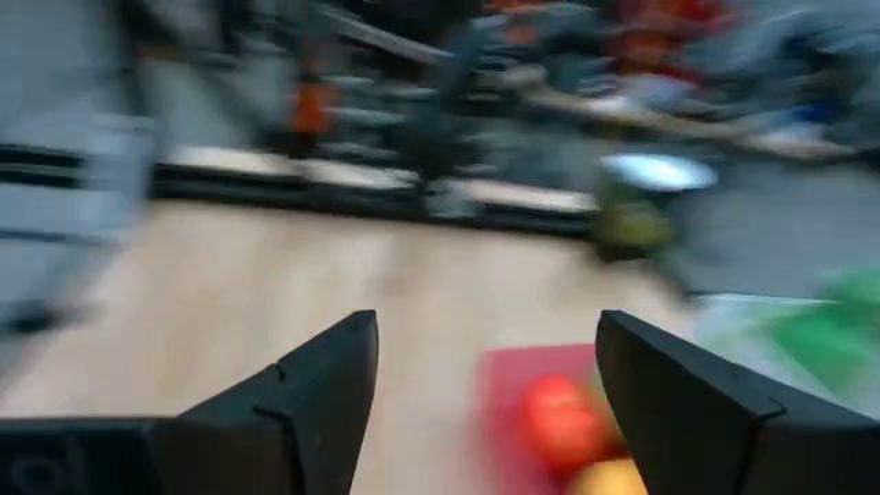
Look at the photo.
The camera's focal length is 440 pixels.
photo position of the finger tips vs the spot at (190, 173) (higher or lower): Lower.
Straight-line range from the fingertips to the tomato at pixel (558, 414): 25 centimeters.
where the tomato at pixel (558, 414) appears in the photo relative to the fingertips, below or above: Below.
